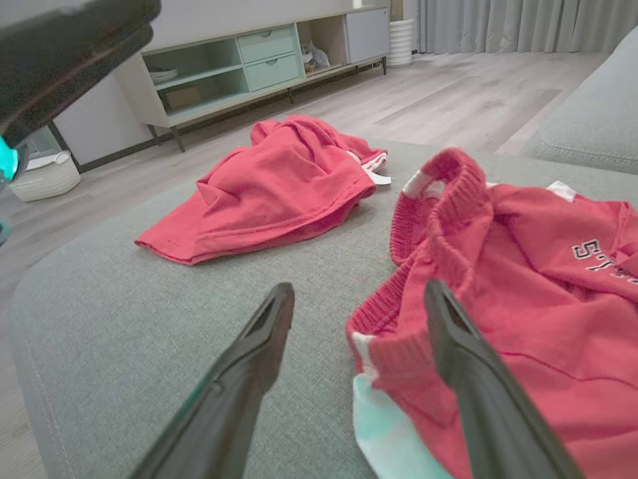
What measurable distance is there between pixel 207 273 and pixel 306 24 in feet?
9.126

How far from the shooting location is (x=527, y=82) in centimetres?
205.9

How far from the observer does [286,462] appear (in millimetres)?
148

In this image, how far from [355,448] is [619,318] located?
0.142 m

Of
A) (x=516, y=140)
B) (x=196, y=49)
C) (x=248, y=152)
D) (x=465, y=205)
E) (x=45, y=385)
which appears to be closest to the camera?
(x=465, y=205)

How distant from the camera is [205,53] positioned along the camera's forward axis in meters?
2.109

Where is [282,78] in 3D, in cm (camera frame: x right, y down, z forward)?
(-23.1, -103.6, 223.7)

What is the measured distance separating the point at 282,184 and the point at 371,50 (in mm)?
2825

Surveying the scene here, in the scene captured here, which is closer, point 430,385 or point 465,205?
point 430,385

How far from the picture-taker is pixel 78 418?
20.3 cm

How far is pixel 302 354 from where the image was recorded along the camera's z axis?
19.1cm

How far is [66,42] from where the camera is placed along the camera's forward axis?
111 mm

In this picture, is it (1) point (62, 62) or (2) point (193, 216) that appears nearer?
(1) point (62, 62)

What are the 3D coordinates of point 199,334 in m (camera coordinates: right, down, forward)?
(-0.082, 0.065, 0.229)

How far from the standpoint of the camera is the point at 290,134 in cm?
32.2

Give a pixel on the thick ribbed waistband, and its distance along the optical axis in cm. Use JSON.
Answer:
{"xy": [453, 219], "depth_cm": 18.5}

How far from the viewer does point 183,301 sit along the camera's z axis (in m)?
0.259

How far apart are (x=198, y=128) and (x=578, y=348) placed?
2517 mm
